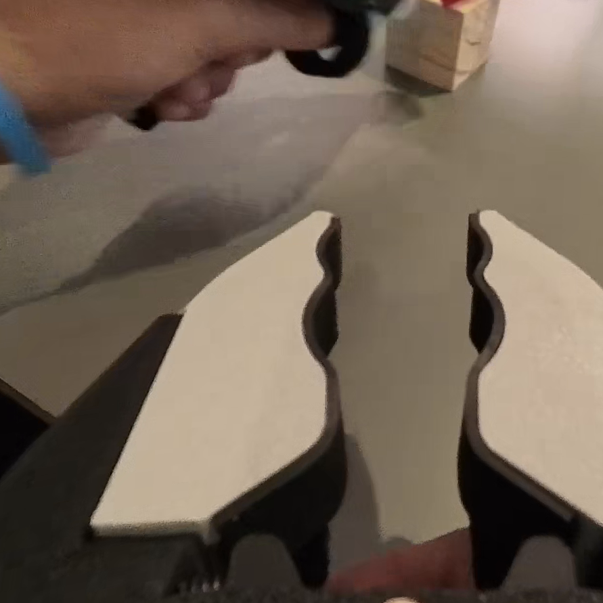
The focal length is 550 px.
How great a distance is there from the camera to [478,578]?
0.16 metres

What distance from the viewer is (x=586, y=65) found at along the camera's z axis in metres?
0.33

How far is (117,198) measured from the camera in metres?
0.28

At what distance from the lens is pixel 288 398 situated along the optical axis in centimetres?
8.0

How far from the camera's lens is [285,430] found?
76 millimetres

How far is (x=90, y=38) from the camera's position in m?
0.18

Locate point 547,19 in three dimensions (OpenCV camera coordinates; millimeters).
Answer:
(188, -216, 368)

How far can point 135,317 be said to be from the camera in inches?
9.28

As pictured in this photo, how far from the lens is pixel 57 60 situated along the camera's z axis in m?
0.18

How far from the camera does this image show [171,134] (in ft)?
1.00
